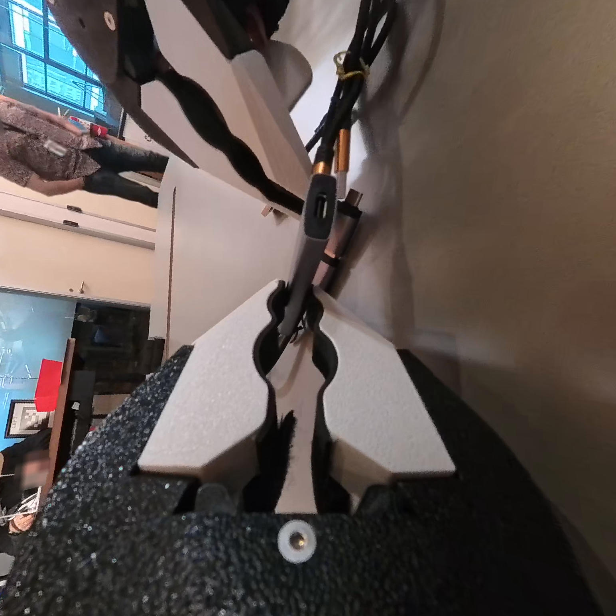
is the camera less than 8 centimetres away from the spot at <257, 54>
Write 1 for yes and 0 for no.
0
How far away does the spot at <599, 136> sit from the point where this was shot, in centimetres? Just the number.
9.4
Please tell me whether the spot at <426, 282> or the spot at <264, 283> is farther from the camera.
spot at <264, 283>
When you look at this picture and think about how far things are from the camera, which would you say is nearer, the spot at <602, 392> or the spot at <353, 201>?
spot at <602, 392>
Give me the range from the camera to the spot at <382, 36>. [centimetres] Just the number.
17.0
How far is the spot at <257, 54> from the spot at <353, 201>, in centimetres? Just the number.
7.1
